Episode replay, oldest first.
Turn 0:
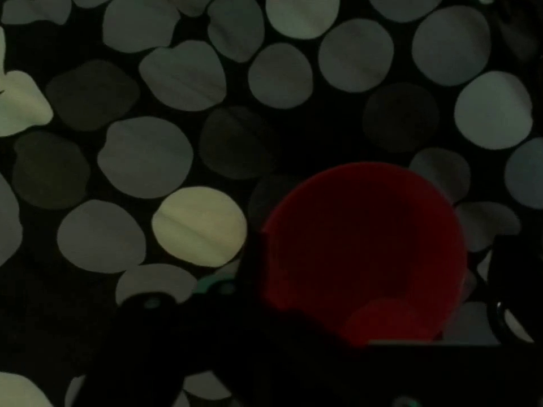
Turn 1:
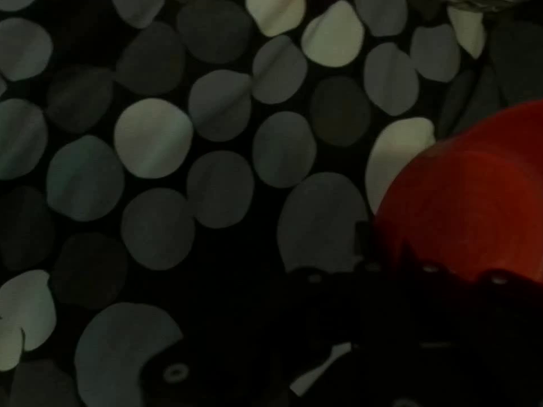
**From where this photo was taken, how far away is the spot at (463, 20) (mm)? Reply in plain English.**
The distance from the camera to the spot at (463, 20) is 336 millimetres.

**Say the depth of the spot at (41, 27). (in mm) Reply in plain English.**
The distance between the lens and the spot at (41, 27) is 291 millimetres.

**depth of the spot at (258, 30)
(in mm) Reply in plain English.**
Along the camera's viewing axis, the spot at (258, 30) is 312 millimetres out.

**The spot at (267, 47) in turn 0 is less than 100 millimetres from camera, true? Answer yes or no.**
no

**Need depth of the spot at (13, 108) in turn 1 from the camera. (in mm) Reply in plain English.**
The range from the camera to the spot at (13, 108) in turn 1 is 293 millimetres.

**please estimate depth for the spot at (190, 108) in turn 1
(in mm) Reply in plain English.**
The spot at (190, 108) in turn 1 is at a depth of 303 millimetres.

